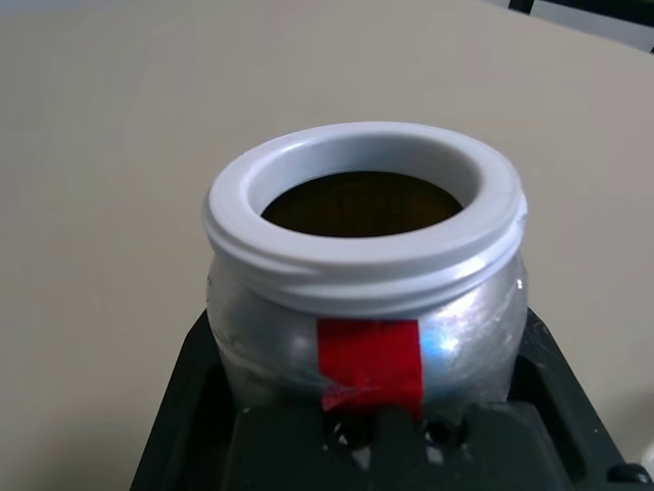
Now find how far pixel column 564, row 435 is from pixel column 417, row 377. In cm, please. 2.8 centimetres
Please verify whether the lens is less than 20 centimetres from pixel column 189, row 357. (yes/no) yes
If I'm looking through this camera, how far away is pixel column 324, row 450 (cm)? 5.6 centimetres
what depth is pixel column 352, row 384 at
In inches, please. 2.4 inches
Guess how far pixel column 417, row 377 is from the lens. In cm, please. 6.3 centimetres
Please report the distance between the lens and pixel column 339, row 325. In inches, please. 2.5 inches
